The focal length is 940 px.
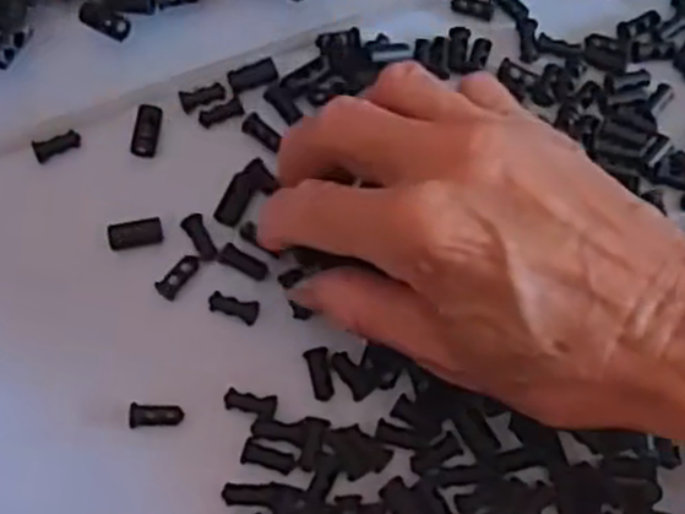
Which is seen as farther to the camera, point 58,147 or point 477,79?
point 58,147

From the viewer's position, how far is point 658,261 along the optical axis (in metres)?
0.243

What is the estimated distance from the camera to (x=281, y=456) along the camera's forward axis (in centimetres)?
29.8

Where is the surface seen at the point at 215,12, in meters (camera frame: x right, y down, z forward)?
(-0.047, -0.091, 0.349)

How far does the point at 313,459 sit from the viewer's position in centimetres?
29.7

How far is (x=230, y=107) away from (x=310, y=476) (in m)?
0.134

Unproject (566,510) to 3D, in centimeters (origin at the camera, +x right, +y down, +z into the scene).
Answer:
(6.8, 7.7, 29.0)

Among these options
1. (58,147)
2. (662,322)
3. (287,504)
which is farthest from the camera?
(58,147)

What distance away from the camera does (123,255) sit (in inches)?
12.93

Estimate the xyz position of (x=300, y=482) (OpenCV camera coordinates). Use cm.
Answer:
(-1.3, 6.9, 29.5)

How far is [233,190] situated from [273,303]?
0.044 meters

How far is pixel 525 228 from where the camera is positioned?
0.241 meters

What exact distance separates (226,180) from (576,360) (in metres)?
0.146

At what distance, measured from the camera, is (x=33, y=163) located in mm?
339

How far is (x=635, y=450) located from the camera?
0.980 feet

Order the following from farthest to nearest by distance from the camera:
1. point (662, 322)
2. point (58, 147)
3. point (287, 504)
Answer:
1. point (58, 147)
2. point (287, 504)
3. point (662, 322)

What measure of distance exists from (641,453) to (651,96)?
0.418 feet

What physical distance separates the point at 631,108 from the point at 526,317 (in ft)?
0.435

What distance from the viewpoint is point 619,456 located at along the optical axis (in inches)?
11.72

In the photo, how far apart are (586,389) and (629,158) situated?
0.116 meters

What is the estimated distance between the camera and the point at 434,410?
0.301 m

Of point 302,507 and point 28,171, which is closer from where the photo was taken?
point 302,507
